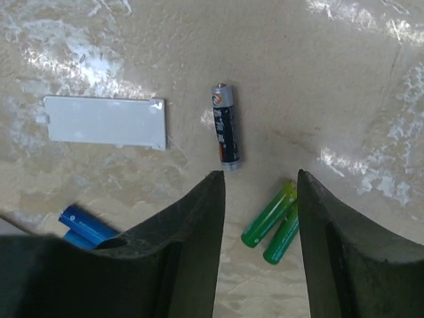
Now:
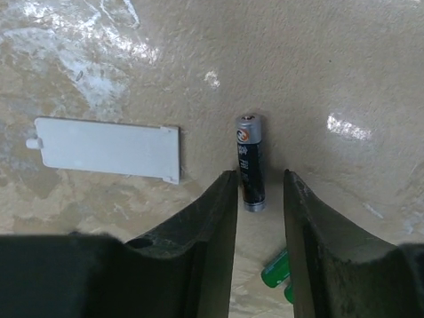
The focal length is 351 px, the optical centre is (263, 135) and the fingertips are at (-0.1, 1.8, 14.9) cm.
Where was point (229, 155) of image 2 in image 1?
[207, 121]
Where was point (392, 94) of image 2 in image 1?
[338, 62]
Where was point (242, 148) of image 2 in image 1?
[217, 112]
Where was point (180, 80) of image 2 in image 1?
[165, 58]
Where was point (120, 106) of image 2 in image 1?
[115, 83]
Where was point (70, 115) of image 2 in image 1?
[74, 92]
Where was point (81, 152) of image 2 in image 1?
[81, 126]
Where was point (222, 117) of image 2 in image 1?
[200, 88]
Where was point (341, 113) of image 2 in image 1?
[299, 80]
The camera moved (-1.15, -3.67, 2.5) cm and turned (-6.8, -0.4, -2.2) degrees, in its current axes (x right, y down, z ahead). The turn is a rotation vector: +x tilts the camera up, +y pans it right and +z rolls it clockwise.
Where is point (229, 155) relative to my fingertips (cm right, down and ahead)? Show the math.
Same point in image 1: (207, 121)
Lens distortion: small
Without the rotation = (207, 121) rotated by (6.8, 0.4, 2.2) degrees = (210, 77)
Disparity in y = 77 - 155 = -78 px
Pixels from centre = 77 - 135 = -58 px
Depth = (focal length * move down - pixels from centre * move ahead) / disparity = (351 * (-3.67) - (-58) * 2.5) / (-78) = (-1288.17 - (-145)) / (-78) = -1143.17 / (-78) = 14.7 cm
Right of the camera = (x - centre x) * depth / focal length = (229 - 263) * 14.7 / 351 = -1.4 cm
Down from the camera = (y - centre y) * depth / focal length = (155 - 135) * 14.7 / 351 = 0.8 cm
From the fingertips = (right, down, depth) - fingertips = (-1.4, 0.8, 14.7) - (-0.1, 1.8, 14.9) = (-1.3, -1.0, -0.2) cm
Between the fingers? maybe
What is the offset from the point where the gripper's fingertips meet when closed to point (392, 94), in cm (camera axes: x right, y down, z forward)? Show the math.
Same point in image 1: (338, 62)
Lens distortion: small
Without the rotation = (338, 62) rotated by (6.8, 0.4, 2.2) degrees = (347, 20)
Disparity in y = 20 - 94 = -74 px
Pixels from centre = 20 - 135 = -115 px
Depth = (focal length * move down - pixels from centre * move ahead) / disparity = (351 * (-3.67) - (-115) * 2.5) / (-74) = (-1288.17 - (-287.5)) / (-74) = -1000.67 / (-74) = 13.5 cm
Right of the camera = (x - centre x) * depth / focal length = (392 - 263) * 13.5 / 351 = 5.0 cm
Down from the camera = (y - centre y) * depth / focal length = (94 - 135) * 13.5 / 351 = -1.6 cm
From the fingertips = (right, down, depth) - fingertips = (5.0, -1.6, 13.5) - (-0.1, 1.8, 14.9) = (5.1, -3.4, -1.4) cm
Between the fingers? no
